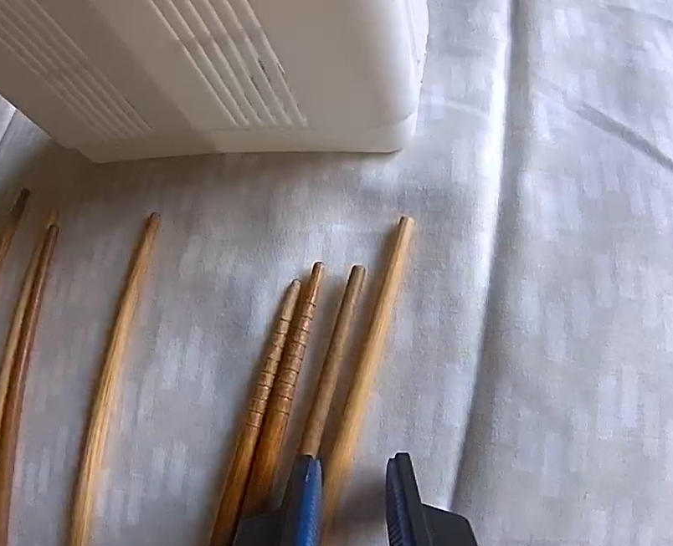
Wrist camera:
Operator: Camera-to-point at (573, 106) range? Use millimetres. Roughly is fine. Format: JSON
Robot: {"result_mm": 153}
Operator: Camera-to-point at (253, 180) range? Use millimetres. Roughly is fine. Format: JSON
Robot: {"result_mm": 168}
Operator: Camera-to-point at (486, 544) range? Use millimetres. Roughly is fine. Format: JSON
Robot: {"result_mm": 111}
